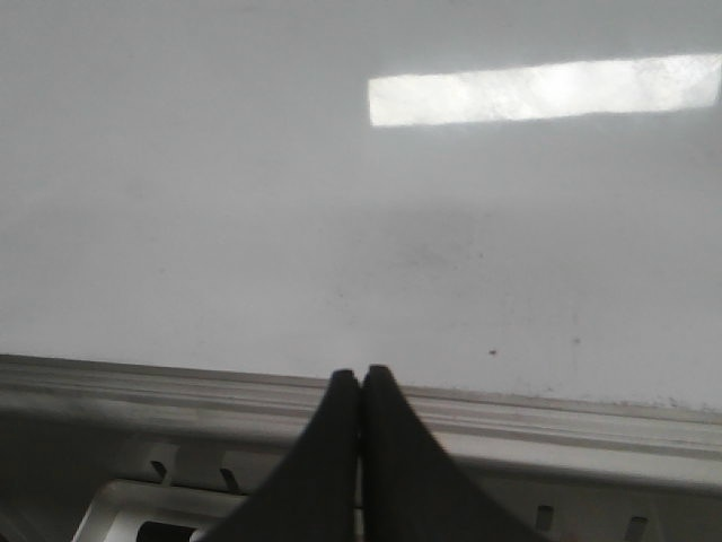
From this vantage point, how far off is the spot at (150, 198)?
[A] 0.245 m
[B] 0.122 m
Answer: [A] 0.245 m
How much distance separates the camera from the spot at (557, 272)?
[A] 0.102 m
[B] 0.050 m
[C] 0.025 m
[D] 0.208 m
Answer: [D] 0.208 m
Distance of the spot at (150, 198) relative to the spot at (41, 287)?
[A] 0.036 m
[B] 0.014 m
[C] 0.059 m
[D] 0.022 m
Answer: [C] 0.059 m
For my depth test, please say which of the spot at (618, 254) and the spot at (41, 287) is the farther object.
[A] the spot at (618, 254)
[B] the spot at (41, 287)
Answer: [B] the spot at (41, 287)
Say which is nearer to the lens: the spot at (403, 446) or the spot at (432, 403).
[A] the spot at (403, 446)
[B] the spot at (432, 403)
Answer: [A] the spot at (403, 446)
